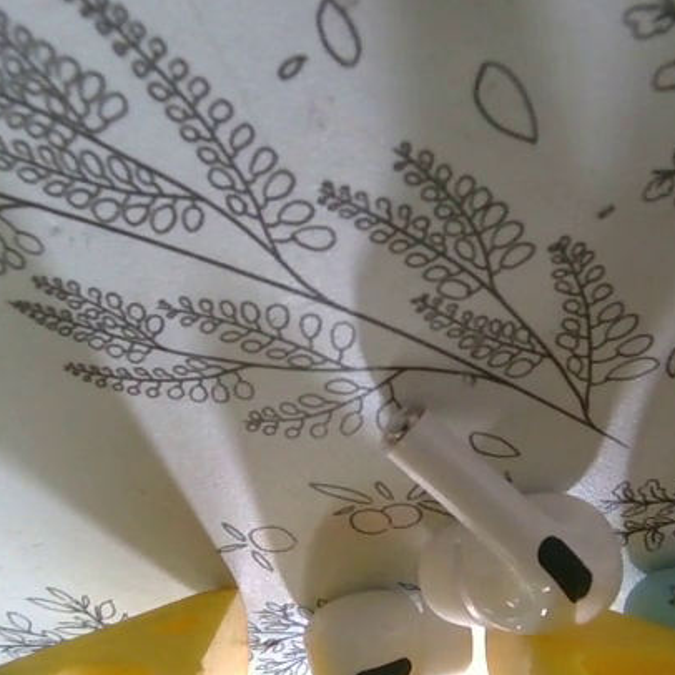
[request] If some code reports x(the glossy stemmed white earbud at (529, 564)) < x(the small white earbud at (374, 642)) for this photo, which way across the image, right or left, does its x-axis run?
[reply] Left
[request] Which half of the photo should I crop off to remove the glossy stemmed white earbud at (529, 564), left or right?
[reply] Right
